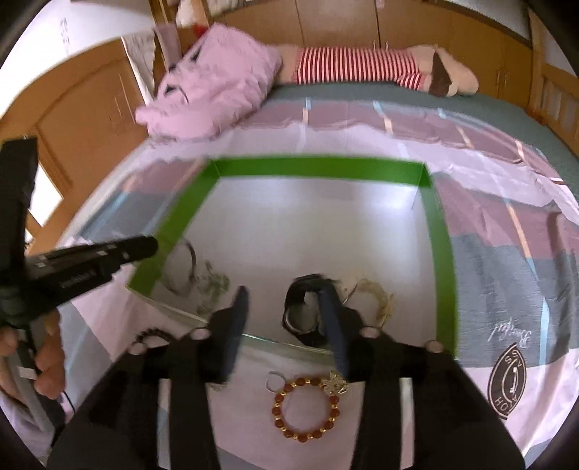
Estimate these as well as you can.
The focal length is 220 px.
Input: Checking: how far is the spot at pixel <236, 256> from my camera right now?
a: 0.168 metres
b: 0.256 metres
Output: b: 0.256 metres
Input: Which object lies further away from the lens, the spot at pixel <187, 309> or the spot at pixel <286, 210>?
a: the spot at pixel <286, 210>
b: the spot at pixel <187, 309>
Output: a: the spot at pixel <286, 210>
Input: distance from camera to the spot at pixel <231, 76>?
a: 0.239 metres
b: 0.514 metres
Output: b: 0.514 metres
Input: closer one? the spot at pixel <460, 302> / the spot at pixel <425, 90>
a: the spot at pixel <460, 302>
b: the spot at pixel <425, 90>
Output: a: the spot at pixel <460, 302>
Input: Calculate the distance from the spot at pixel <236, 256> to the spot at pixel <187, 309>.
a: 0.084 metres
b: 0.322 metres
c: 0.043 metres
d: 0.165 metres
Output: a: 0.084 metres
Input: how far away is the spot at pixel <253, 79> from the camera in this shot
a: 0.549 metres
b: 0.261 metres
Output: a: 0.549 metres
